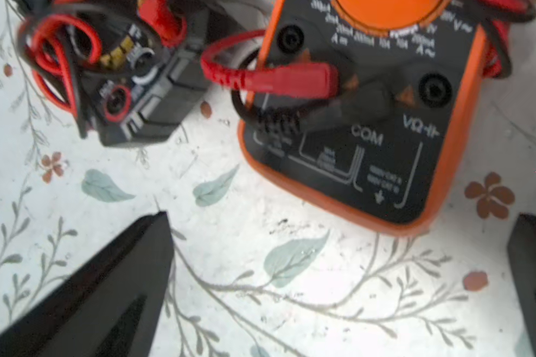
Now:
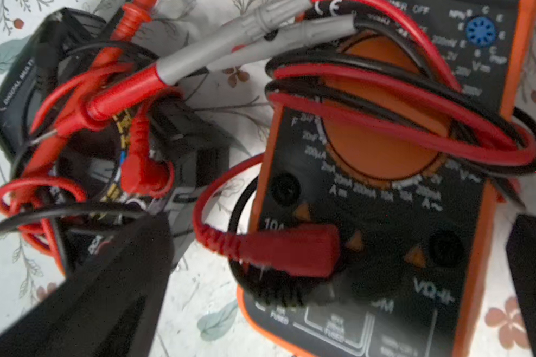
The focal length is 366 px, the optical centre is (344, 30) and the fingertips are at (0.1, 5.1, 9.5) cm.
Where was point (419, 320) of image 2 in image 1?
[405, 151]
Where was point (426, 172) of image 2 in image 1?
[423, 22]
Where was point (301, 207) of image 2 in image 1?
[303, 53]
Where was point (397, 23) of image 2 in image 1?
out of view
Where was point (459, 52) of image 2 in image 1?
out of view
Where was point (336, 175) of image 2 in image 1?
[338, 25]
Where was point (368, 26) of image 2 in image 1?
out of view
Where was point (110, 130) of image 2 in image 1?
out of view
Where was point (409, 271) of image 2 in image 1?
[399, 108]
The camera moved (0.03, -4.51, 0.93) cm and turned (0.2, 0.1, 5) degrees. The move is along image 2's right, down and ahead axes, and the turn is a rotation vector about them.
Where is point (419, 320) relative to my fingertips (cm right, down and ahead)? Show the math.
Same point in image 1: (405, 151)
Lens distortion: small
Corrected for the turn = (405, 151) rotated by (-0.2, -0.1, -5) degrees = (415, 147)
Shift in y = 147 - 320 = -173 px
Pixels from centre = 147 - 30 = 117 px
Depth = (focal length * move down - pixels from centre * move ahead) / shift = (366 * (-4.51) - 117 * 0.93) / (-173) = (-1650.66 - 108.81) / (-173) = -1759.47 / (-173) = 10.2 cm
Right of the camera ~ 2.1 cm
Down from the camera ~ 7.6 cm
From the fingertips = (right, down, depth) - fingertips = (2.1, 7.6, 10.2) - (0.1, 5.1, 9.5) = (2.0, 2.5, 0.7) cm
Between the fingers? no
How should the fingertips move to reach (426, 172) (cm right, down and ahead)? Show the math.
Same point in image 1: (423, 22)
Lens distortion: small
Corrected for the turn = (423, 22) rotated by (-0.2, -0.1, -5) degrees = (421, 16)
Shift in y = 16 - 172 = -156 px
Pixels from centre = 16 - 30 = -14 px
Depth = (focal length * move down - pixels from centre * move ahead) / shift = (366 * (-4.51) - (-14) * 0.93) / (-156) = (-1650.66 - (-13.02)) / (-156) = -1637.64 / (-156) = 10.5 cm
Right of the camera ~ 2.4 cm
Down from the camera ~ 3.8 cm
From the fingertips = (right, down, depth) - fingertips = (2.4, 3.8, 10.5) - (0.1, 5.1, 9.5) = (2.3, -1.3, 1.0) cm
Between the fingers? maybe
